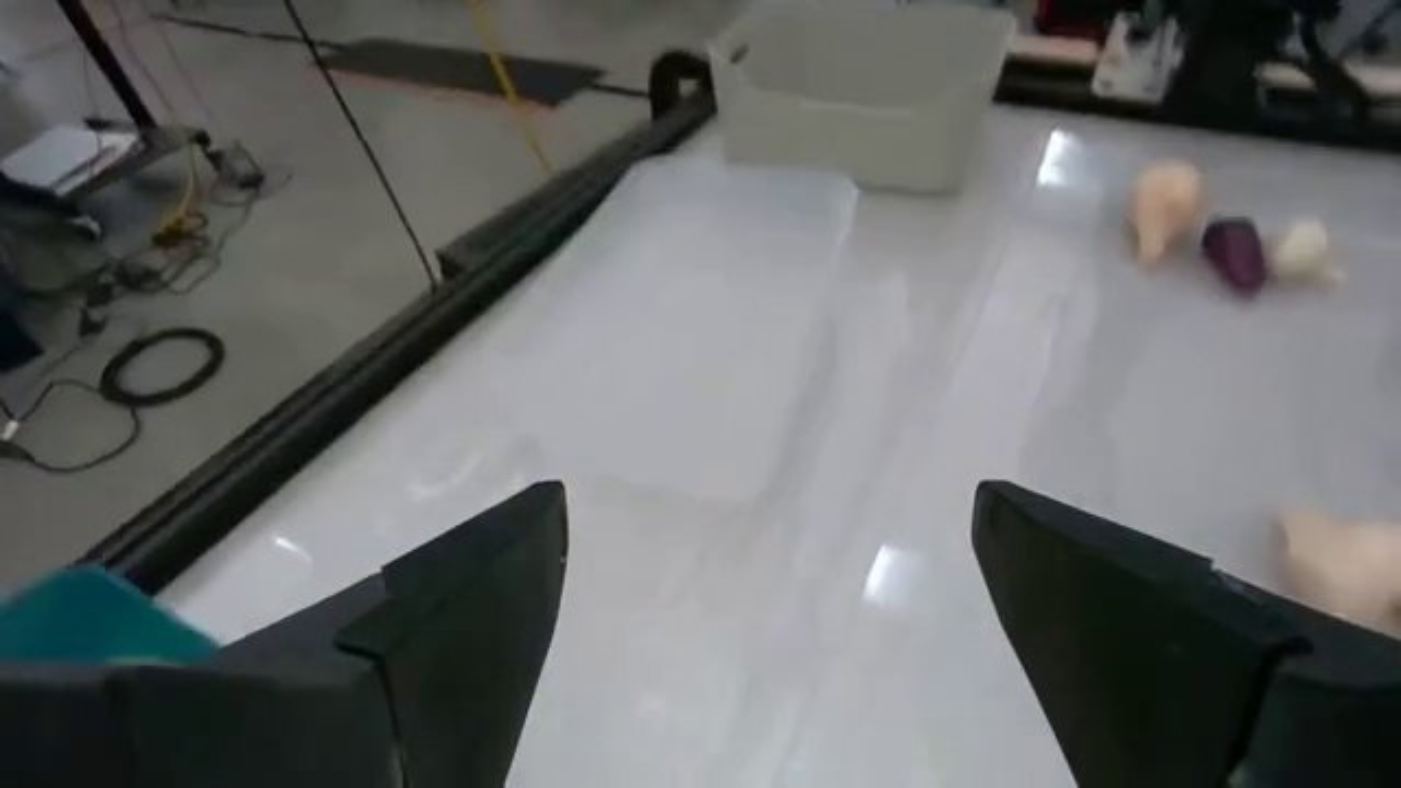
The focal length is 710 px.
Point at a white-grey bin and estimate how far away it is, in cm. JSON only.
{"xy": [854, 84], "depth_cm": 57.4}
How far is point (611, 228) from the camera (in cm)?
43.9
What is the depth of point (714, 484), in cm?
31.8
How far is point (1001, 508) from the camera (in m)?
0.099
